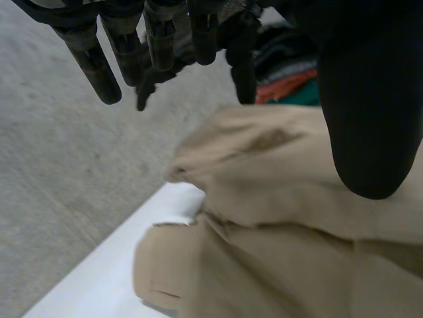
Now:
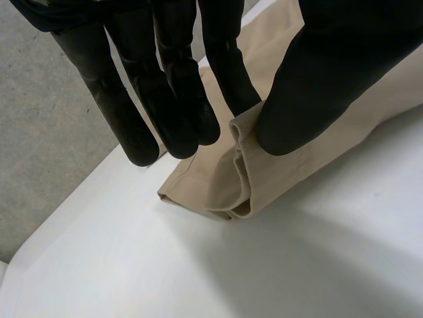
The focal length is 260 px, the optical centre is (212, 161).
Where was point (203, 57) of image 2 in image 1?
[128, 218]
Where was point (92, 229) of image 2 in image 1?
out of view
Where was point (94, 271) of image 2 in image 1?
out of view
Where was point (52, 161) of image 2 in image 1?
out of view
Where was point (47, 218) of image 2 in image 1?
out of view
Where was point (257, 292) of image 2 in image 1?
out of view
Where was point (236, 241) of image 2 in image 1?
out of view
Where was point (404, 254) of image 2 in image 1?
out of view
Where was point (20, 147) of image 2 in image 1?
out of view
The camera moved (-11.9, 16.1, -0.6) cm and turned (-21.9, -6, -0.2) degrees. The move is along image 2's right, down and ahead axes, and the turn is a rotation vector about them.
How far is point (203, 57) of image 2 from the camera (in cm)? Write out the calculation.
In image 1: (128, 218)
Lens distortion: small
With the camera's turn undone = (128, 218) rotated by (21.9, 6, 0.2) degrees = (158, 117)
Disparity in y = 117 - 57 = 60 px
Pixels from centre = 117 - 161 = -44 px
Depth = (focal length × move down - pixels from centre × move ahead) / disparity = (260 × 16.1 - (-44) × (-0.6)) / 60 = (4186 - 26.4) / 60 = 4159.6 / 60 = 69.3 cm
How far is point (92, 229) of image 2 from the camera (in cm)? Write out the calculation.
In image 1: out of view, so can't triangulate
Depth by eye ≈ 40.0 cm
